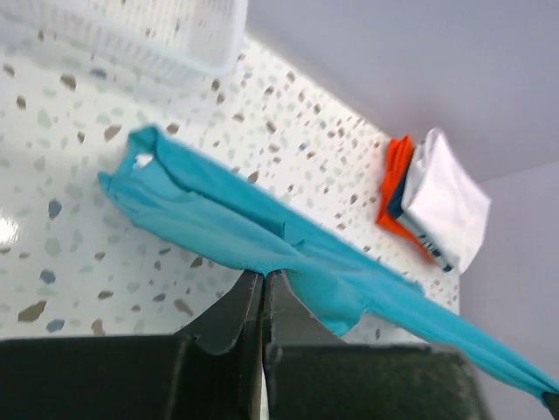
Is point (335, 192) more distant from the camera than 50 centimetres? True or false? True
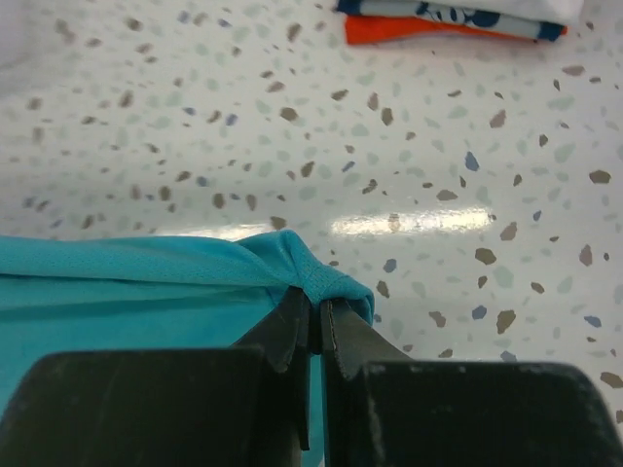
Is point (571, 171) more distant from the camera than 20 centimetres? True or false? True
